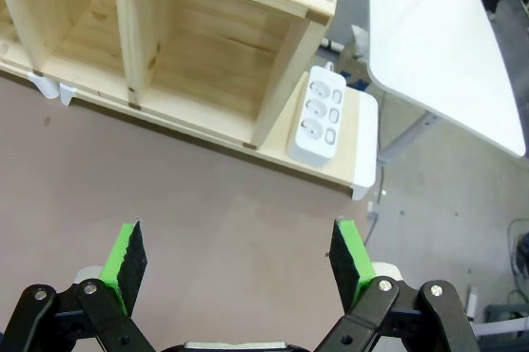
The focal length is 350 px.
Give your best guess for how wide the white power strip is. Use centimeters. A rough figure will do. Answer: 7 cm
Which sits closer to the camera, the white power strip or the white side table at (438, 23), in this frame? Answer: the white power strip
Depth to the riser, please. Use centimeters. A rough figure will do. Answer: 55 cm
